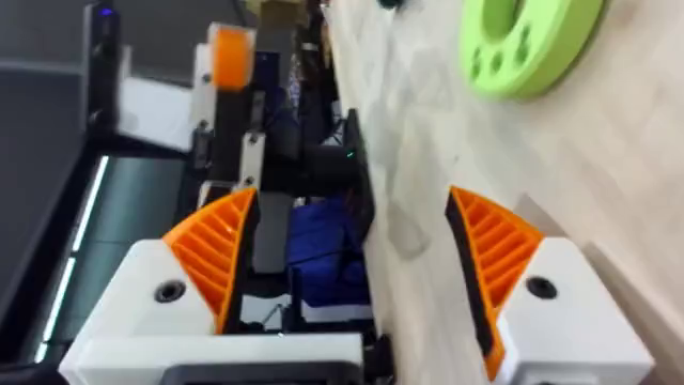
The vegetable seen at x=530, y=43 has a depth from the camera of 0.17 meters.
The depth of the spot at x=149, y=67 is 2.86 meters.
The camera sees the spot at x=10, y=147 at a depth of 2.24 meters.
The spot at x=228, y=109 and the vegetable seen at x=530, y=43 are 0.26 meters apart.
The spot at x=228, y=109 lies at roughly 0.36 meters from the camera.
